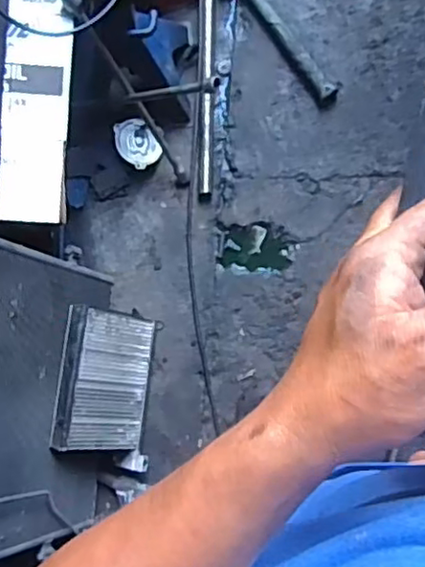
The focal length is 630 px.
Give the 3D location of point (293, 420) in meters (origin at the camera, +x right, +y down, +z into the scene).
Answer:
(0.035, 0.060, 0.276)

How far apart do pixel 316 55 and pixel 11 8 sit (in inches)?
25.63

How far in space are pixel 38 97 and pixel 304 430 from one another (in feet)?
3.346

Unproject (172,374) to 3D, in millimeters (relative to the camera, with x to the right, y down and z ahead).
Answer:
(-88, 199, 1364)

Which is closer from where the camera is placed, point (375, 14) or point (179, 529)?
point (179, 529)

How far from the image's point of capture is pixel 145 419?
132.6 cm

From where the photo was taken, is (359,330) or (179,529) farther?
(179,529)

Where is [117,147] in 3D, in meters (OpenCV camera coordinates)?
(-0.211, -0.297, 1.379)

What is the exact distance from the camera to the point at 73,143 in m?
1.378

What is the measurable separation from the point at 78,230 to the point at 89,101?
0.924 feet

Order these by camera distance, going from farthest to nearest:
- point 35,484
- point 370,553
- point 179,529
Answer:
1. point 35,484
2. point 370,553
3. point 179,529

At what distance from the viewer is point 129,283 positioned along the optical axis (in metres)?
1.405

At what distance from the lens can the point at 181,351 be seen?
137.4cm

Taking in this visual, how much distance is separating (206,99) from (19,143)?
462 mm

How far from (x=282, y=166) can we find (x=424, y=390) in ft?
3.920

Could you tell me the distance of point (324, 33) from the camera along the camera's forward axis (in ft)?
4.681

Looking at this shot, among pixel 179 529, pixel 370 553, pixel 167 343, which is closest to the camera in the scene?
pixel 179 529

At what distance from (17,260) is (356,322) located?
0.896 metres

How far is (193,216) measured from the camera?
1402 mm

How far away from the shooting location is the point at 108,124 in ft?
4.567

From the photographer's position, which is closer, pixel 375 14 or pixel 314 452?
pixel 314 452

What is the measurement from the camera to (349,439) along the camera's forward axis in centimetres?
26.8

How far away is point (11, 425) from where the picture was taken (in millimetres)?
1053
